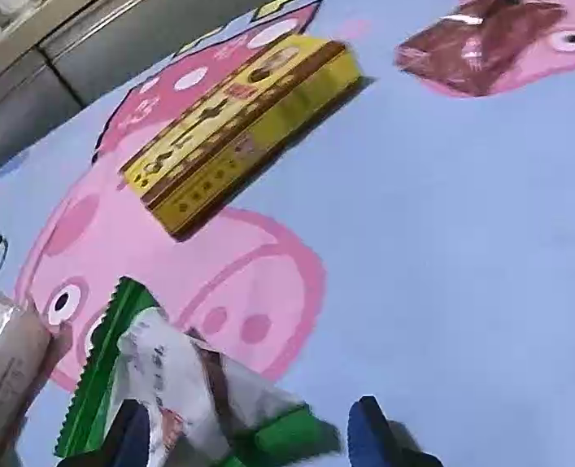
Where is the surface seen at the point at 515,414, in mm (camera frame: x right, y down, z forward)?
(57, 43, 109)

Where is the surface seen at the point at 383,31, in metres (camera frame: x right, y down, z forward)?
(0.056, -0.117, 0.269)

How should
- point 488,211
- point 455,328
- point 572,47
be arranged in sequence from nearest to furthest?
point 455,328, point 488,211, point 572,47

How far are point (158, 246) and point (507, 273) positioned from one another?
0.512 feet

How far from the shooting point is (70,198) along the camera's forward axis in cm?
33.4

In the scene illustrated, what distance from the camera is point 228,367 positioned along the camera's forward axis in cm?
12.9

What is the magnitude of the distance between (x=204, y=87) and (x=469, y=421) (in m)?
0.29

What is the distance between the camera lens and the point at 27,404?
7.90 inches

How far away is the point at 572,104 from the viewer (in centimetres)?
16.4

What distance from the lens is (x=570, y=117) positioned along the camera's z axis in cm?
16.1

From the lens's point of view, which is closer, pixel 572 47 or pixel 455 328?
pixel 455 328

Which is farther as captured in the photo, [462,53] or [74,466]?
[462,53]

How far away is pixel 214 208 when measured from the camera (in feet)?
0.75

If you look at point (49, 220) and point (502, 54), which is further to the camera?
point (49, 220)

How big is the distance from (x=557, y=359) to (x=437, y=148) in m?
0.10

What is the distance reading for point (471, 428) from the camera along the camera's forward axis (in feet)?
0.37

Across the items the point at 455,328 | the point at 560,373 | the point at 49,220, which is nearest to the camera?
the point at 560,373

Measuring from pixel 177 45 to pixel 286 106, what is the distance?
572 mm

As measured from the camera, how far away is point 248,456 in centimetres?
12.8

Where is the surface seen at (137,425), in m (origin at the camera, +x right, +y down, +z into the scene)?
(-0.033, 0.042, 0.101)

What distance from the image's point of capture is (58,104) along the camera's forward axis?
0.70 m

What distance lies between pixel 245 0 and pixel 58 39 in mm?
289

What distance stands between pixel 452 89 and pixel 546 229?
0.09 metres
